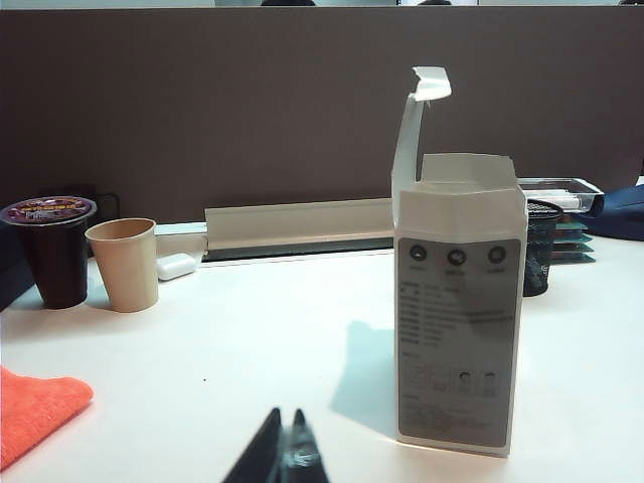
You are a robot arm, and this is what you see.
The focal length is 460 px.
Input: Assess if the mask box at (462, 303) is at a larger distance from the camera than the point at (324, 445). Yes or no?
Output: no
Input: Does the point at (88, 463) or the point at (372, 161) sit farther from the camera?
Output: the point at (372, 161)
Input: please estimate depth for the point at (499, 18)
Output: 0.712 meters
Input: camera to the point at (154, 332) distance pls
Output: 0.485 meters
Input: How far is the point at (51, 344) from where the picture was taken?
Output: 0.468 meters
Input: Check: the point at (611, 363) nearer than 0.82 meters to camera? Yes or no?
Output: yes
